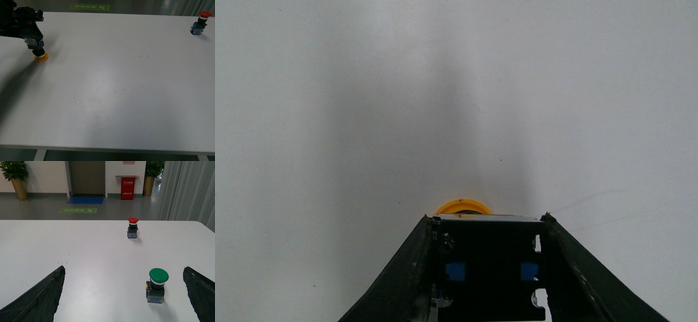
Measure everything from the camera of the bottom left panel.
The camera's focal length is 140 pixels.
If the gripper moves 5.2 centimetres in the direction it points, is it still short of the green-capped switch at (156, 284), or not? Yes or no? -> Yes
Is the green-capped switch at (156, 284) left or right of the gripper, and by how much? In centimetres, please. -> Close to 7.6 centimetres to the right.
